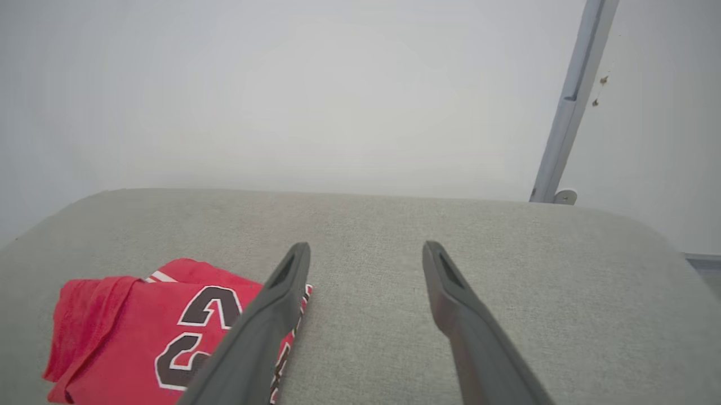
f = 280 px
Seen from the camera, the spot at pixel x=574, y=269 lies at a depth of 29 centimetres.
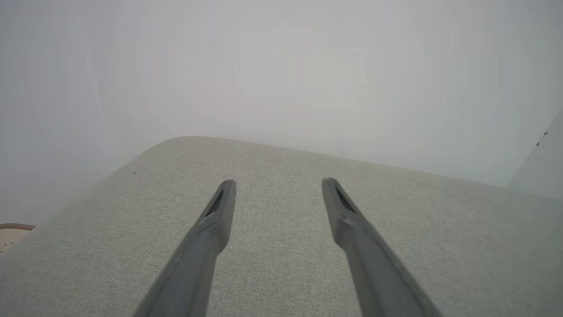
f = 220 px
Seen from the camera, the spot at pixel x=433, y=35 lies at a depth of 51 centimetres.
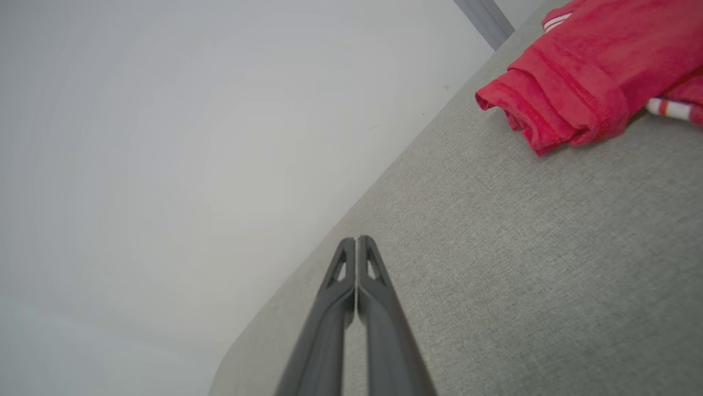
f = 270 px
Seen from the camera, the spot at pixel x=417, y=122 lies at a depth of 57 centimetres.
